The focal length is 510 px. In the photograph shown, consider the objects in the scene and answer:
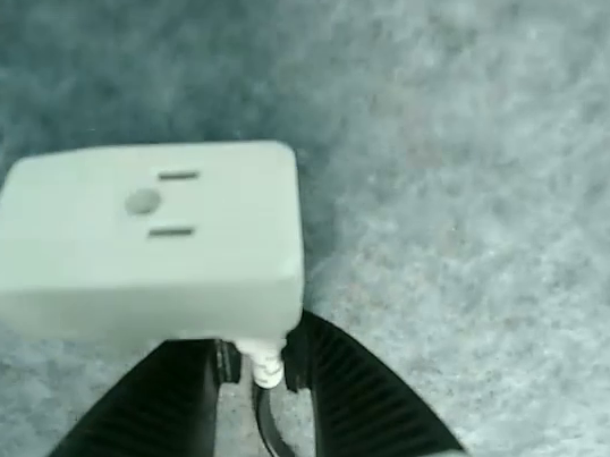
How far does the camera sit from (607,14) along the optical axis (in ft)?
0.210

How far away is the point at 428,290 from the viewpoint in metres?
0.093

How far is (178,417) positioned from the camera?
87mm

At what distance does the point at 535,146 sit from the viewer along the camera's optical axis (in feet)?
0.248

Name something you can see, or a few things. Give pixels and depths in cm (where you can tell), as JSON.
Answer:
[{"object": "small white plug", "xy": [263, 374]}, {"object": "white socket block", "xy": [149, 234]}, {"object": "grey carpet", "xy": [476, 176], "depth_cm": 7.9}]

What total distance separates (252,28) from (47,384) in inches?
3.46

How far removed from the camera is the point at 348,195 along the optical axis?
8.1 centimetres

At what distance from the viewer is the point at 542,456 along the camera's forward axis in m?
0.127

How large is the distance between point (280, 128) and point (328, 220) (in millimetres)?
18

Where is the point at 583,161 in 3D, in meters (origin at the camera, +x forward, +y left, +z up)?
(0.077, -0.042, 0.010)

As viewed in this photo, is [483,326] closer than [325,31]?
No

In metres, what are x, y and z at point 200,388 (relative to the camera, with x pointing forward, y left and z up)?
(0.094, 0.019, -0.029)

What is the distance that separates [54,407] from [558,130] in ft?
0.373

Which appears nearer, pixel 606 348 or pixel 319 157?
pixel 319 157

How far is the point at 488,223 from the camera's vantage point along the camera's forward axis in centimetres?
8.4

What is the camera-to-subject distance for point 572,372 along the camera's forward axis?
10.8cm

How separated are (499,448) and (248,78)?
0.107 metres
